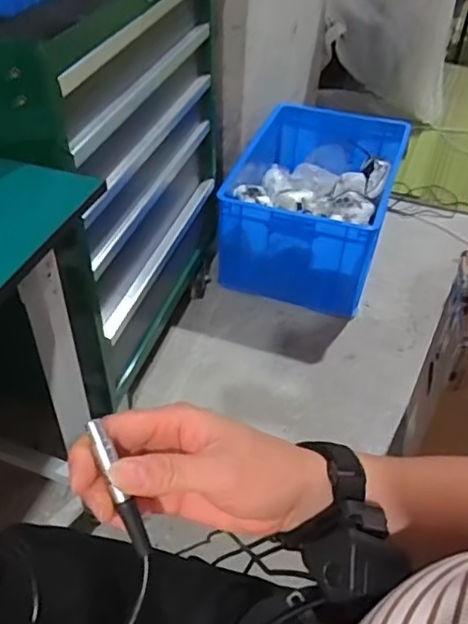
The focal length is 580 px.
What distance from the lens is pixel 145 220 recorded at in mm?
1397

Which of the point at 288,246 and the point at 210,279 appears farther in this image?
the point at 210,279

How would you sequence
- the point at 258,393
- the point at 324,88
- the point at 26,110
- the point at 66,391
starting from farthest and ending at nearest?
the point at 324,88 → the point at 258,393 → the point at 66,391 → the point at 26,110

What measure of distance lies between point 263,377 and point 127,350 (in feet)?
1.139

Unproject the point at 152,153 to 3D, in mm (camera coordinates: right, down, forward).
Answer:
(-181, -351, 1264)

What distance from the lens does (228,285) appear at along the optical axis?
1.705 m

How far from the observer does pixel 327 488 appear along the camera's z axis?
0.343 m

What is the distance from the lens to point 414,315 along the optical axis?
1645 millimetres

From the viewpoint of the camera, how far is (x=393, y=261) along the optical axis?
6.086ft

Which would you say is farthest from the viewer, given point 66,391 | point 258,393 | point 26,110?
point 258,393

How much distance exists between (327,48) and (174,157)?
4.403ft

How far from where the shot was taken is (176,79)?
122.6 cm

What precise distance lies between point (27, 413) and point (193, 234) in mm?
650

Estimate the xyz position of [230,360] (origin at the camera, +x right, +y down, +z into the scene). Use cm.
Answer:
(-1.2, 12.7, 152.1)

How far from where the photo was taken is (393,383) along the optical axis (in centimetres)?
147.0

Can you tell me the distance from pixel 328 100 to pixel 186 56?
1.500 metres

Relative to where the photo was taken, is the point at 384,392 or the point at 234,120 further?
the point at 234,120

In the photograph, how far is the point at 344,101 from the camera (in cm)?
260.1

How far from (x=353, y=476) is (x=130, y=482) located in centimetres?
13.9

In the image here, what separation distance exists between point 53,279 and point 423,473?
1.734 ft

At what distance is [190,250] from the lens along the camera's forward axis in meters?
1.568

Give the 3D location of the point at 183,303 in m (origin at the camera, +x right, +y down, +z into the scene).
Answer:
(-0.144, -0.024, 1.631)

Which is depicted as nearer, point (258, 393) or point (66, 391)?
point (66, 391)
